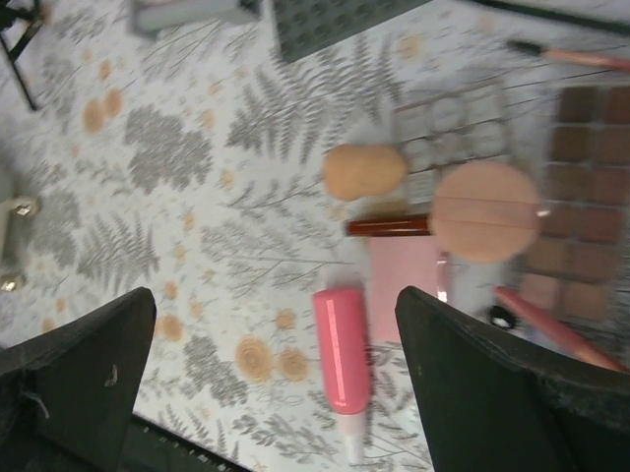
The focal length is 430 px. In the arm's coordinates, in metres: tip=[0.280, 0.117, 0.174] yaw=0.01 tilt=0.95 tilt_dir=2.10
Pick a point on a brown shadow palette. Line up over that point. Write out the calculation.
Brown shadow palette: at (570, 261)
Going straight down, the gripper lands at: (417, 250)
Gap right in the image ≈ 0.083 m
Gap up in the image ≈ -0.002 m
Image right, in the arm's axes = (cos(yaw), sin(yaw)) = (cos(0.01), sin(0.01)) = (1.000, 0.010)
Image up, in the arm's axes = (-sin(yaw), cos(yaw)) = (-0.010, 1.000)
Move = gap right * image right + gap up * image up = 0.083 * (1.000, 0.010) + (-0.002) * (-0.010, 1.000) = (0.083, -0.001) m
Goal = tip + move = (0.280, 0.117) + (0.083, -0.001) = (0.363, 0.116) m
Length of the move = sqrt(0.083^2 + (-0.001)^2) = 0.083 m
Lined up already (within 0.02 m)? 0.083 >= 0.02, so no
